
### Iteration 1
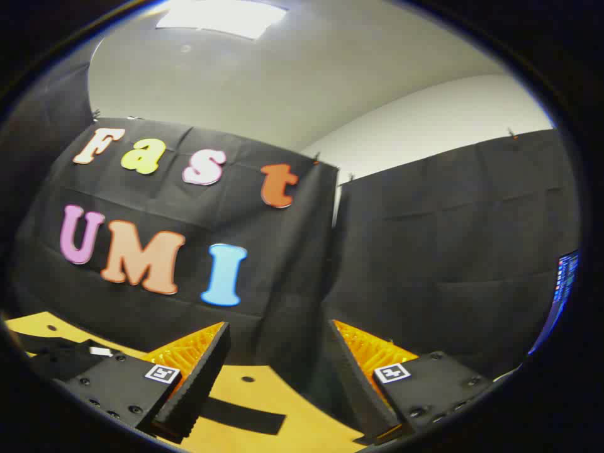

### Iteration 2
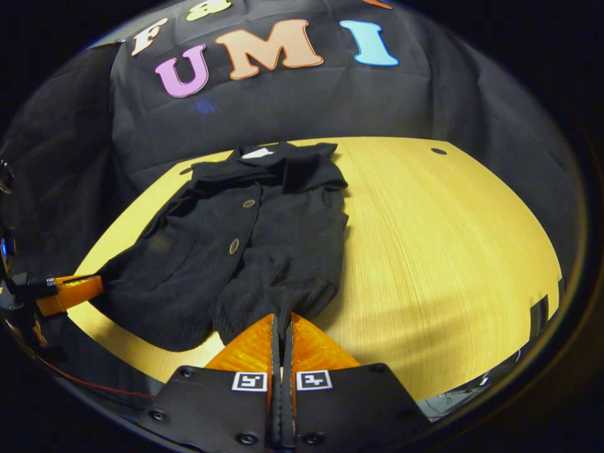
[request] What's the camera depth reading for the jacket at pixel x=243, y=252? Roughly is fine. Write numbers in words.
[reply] Twenty-three centimetres.
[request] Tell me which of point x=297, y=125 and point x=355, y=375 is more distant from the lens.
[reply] Point x=297, y=125.
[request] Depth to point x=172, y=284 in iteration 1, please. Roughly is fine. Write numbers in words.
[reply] Sixty-nine centimetres.
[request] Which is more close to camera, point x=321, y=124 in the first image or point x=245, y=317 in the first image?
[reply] Point x=245, y=317 in the first image.
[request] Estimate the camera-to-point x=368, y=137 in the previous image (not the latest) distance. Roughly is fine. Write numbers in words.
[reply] One hundred sixty-five centimetres.
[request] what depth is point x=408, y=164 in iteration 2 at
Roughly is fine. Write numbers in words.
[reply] Forty-two centimetres.
